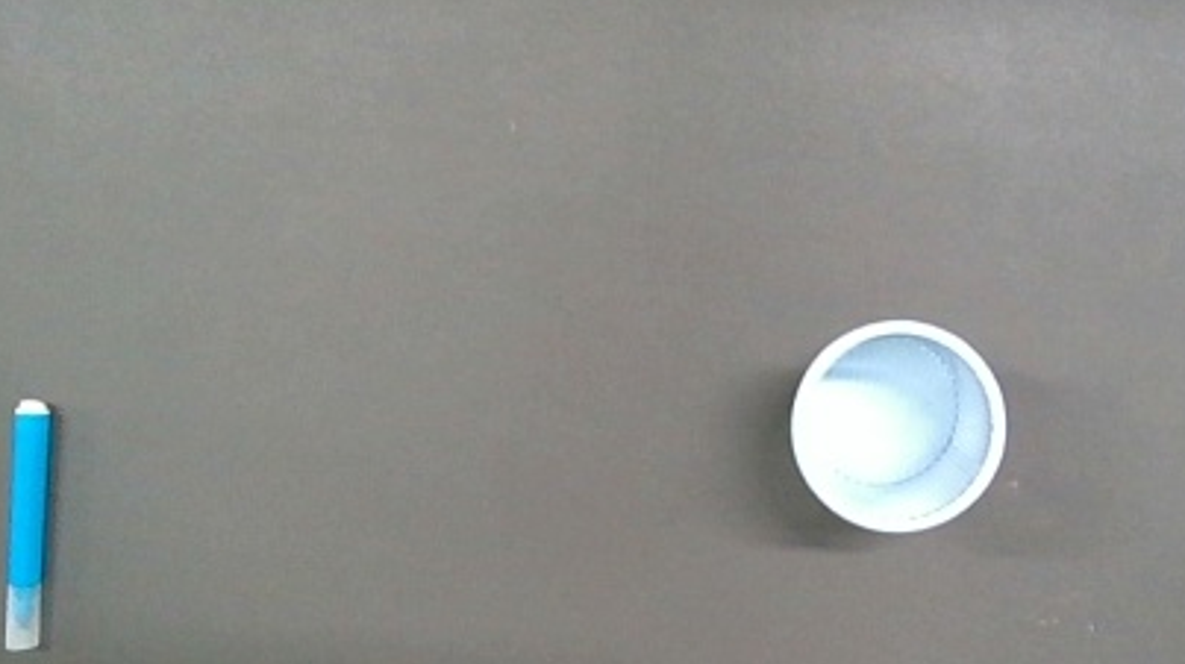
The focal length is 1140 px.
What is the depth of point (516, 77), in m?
0.56
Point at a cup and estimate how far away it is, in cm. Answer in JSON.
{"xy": [901, 424], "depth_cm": 56.4}
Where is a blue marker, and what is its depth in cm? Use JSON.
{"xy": [33, 415], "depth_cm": 58.2}
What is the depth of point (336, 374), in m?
0.58
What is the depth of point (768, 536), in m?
0.59
